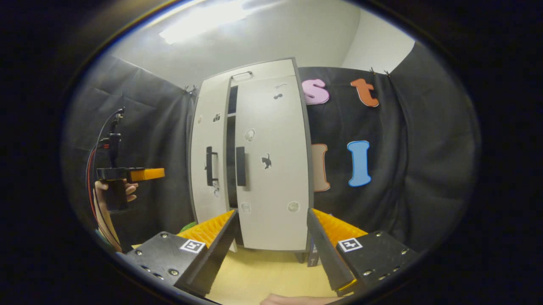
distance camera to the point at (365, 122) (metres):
0.709
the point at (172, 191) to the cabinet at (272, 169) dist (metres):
0.964
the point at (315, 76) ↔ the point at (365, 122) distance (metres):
0.497
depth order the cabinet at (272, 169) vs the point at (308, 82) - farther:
point at (308, 82)
